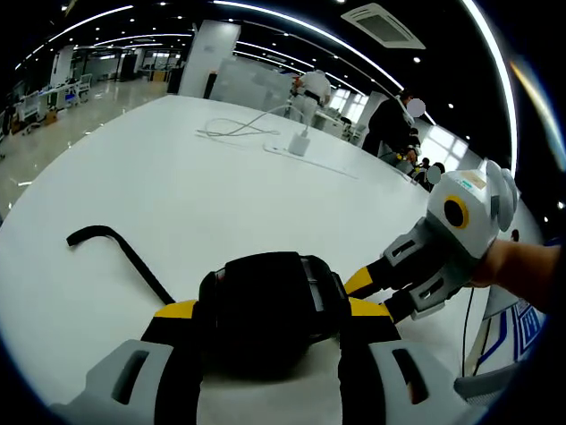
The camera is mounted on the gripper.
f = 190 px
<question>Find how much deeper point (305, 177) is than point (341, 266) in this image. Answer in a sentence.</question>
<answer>Depth-wise, point (305, 177) exceeds point (341, 266) by 17.0 cm.</answer>
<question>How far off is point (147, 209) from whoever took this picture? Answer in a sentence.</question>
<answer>The estimated depth of point (147, 209) from the camera is 17.8 cm.</answer>
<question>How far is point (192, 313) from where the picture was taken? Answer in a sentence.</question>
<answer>The image puts point (192, 313) at a depth of 7.7 cm.</answer>
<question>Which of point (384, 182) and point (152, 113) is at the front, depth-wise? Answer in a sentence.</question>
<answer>Comparing point (384, 182) and point (152, 113), the smaller distance from the camera belongs to point (152, 113).</answer>
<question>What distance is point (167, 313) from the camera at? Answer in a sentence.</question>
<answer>The range from the camera to point (167, 313) is 7.5 cm.</answer>
